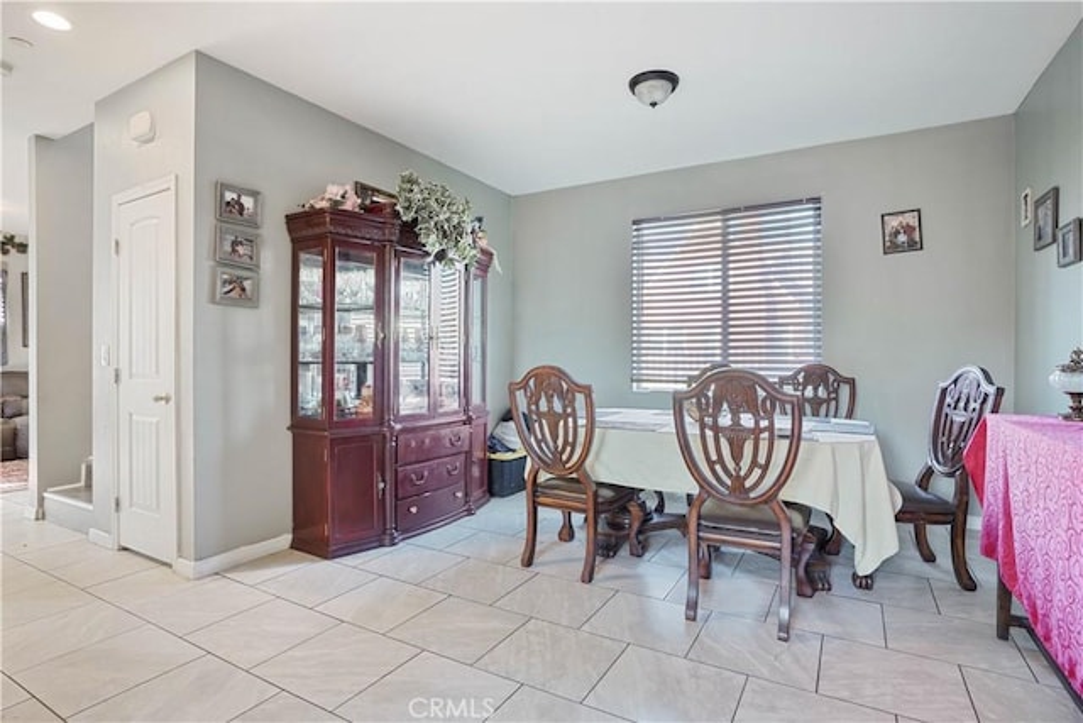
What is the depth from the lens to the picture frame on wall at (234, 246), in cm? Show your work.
Edges: (214, 246), (259, 246)
True size across the line of sight: about 24.1 cm
Size in the image = 259 - 214 = 45 px
Focal length: about 540 px
Distance = focal length * true size / size in the image = 540 * 24.1 / 45 = 289.2 cm
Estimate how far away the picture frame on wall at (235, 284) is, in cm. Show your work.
Edges: (213, 286), (259, 286)
True size across the line of sight: about 24.7 cm
Size in the image = 259 - 213 = 46 px
Distance = focal length * true size / size in the image = 540 * 24.7 / 46 = 290.0 cm
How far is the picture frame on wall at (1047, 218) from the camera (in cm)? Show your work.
Edges: (1047, 189), (1044, 248)
True size across the line of sight: about 31.5 cm
Size in the image = sqrt((1047 - 1044)^2 + (248 - 189)^2) = 59 px
Distance = focal length * true size / size in the image = 540 * 31.5 / 59 = 288.3 cm
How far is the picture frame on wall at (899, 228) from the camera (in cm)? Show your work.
Edges: (901, 210), (901, 253)
True size across the line of sight: about 29.2 cm
Size in the image = 253 - 210 = 43 px
Distance = focal length * true size / size in the image = 540 * 29.2 / 43 = 366.7 cm
